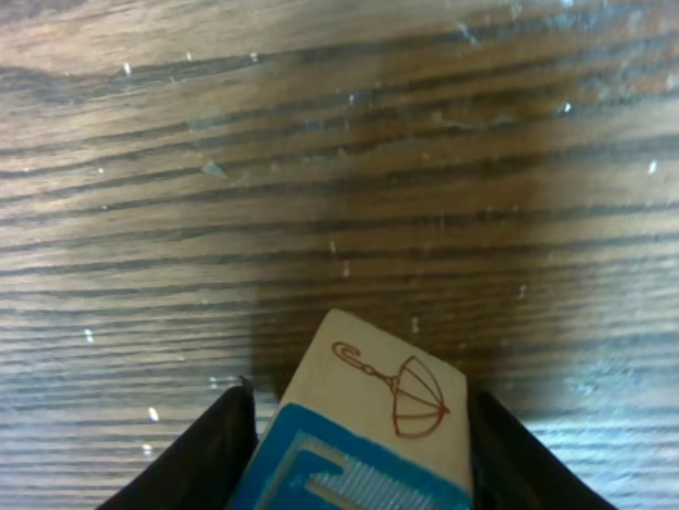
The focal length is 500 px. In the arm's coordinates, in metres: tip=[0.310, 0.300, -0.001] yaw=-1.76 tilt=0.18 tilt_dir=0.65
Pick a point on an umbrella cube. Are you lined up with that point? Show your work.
Umbrella cube: pixel (385, 380)
Going straight down, the gripper lands at: (371, 414)
Error right in the image ≈ 0.003 m
Error up in the image ≈ 0.012 m
Image right, in the arm's axes = (cos(yaw), sin(yaw)) = (cos(-1.76), sin(-1.76)) = (-0.188, -0.982)
Image up, in the arm's axes = (-sin(yaw), cos(yaw)) = (0.982, -0.188)
Move = error right × image right + error up × image up = 0.003 × (-0.188, -0.982) + 0.012 × (0.982, -0.188) = (0.011, -0.005) m
Target = tip + move = (0.310, 0.300) + (0.011, -0.005) = (0.321, 0.295) m
Distance to move = √(0.011² + (-0.005)²) = 0.012 m
Lined up (within 0.02 m)? 0.012 < 0.02, so yes
